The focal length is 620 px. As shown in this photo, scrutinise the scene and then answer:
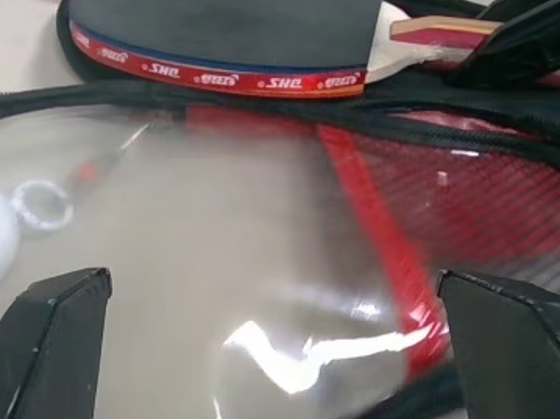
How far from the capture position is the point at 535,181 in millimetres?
220

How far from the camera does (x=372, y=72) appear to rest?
0.818 ft

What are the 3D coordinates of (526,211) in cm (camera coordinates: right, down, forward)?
(8.1, 0.1, 21.1)

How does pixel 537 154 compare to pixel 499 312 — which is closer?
pixel 499 312

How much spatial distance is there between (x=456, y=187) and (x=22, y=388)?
178 mm

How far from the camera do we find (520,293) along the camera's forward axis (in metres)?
0.08

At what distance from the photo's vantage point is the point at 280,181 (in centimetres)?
22.5

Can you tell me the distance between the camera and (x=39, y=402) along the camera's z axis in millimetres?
65

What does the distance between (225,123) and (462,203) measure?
0.09m

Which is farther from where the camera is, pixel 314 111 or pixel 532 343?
pixel 314 111

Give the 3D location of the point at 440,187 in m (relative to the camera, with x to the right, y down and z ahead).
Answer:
(0.054, -0.007, 0.215)

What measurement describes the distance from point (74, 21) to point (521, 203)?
0.19 m

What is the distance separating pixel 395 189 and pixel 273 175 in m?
0.04

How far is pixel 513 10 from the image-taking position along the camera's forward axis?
0.27 m

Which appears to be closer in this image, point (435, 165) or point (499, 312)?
point (499, 312)

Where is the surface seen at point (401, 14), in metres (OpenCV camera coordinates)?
(0.054, -0.087, 0.284)

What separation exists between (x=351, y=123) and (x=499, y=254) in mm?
70

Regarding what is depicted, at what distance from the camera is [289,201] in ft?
0.72

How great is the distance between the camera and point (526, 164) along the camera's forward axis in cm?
22.5

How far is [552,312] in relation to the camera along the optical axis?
78 mm

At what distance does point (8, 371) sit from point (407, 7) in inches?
11.36
